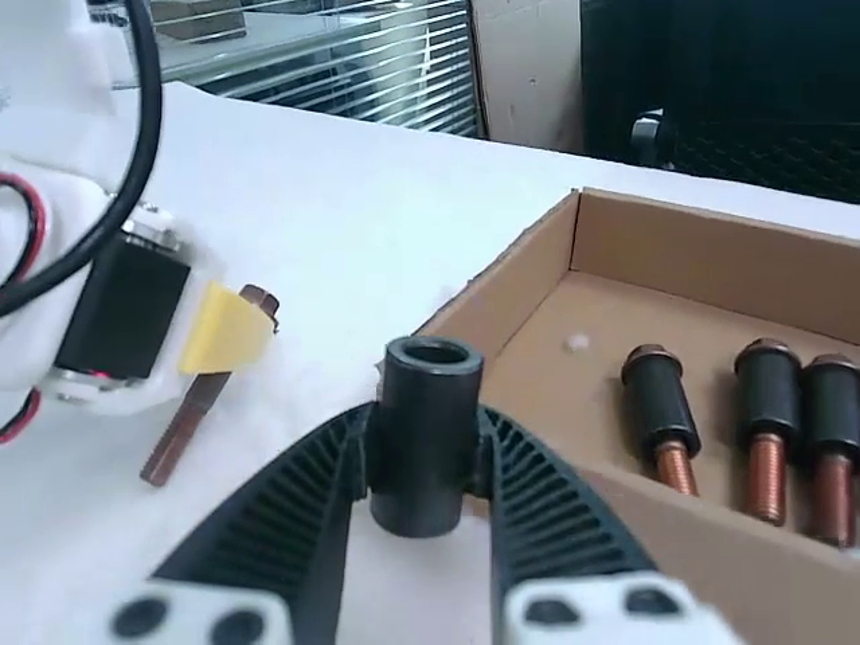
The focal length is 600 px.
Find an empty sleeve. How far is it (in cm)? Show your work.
Position in the image: (426, 395)
Edges: (368, 432), (478, 442)
Size in pixels = sqrt((478 - 368)**2 + (442 - 432)**2) = 110 px
True size ~ 2.2 cm
Depth = focal length * true size / size in pixels = 600 * 2.2 / 110 = 12.0 cm
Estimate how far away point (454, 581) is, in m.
0.174
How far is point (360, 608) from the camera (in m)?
0.169
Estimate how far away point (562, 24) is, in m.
1.081
